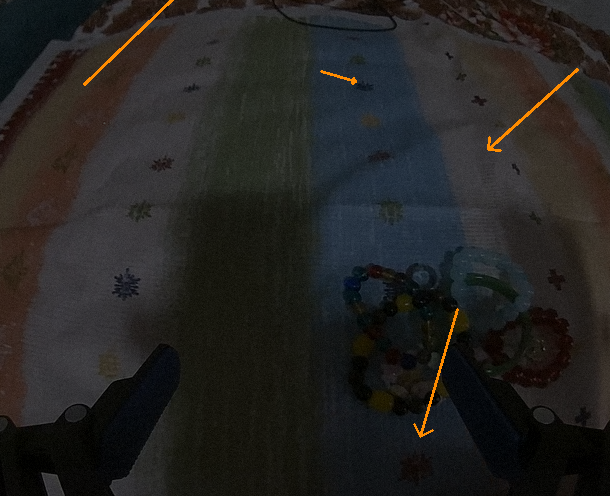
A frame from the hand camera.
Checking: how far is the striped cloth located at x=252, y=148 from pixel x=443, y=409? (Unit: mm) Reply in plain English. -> Estimated: 245 mm.
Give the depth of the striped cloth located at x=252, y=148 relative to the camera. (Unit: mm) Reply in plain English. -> Maybe 265 mm.
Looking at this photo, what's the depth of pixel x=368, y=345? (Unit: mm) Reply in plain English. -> 186 mm from the camera.
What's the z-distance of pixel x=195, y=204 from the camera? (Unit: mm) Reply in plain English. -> About 234 mm.
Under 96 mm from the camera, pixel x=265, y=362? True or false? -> false
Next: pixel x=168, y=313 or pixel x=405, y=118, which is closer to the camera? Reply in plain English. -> Pixel x=168, y=313 is nearer the lens.
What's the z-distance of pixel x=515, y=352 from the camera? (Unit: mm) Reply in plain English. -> Somewhere near 172 mm.
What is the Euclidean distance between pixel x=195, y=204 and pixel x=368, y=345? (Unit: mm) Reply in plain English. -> Estimated: 160 mm.
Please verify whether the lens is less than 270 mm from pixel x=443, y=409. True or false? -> true
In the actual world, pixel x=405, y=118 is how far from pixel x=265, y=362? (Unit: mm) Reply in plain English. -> About 257 mm, straight-line.
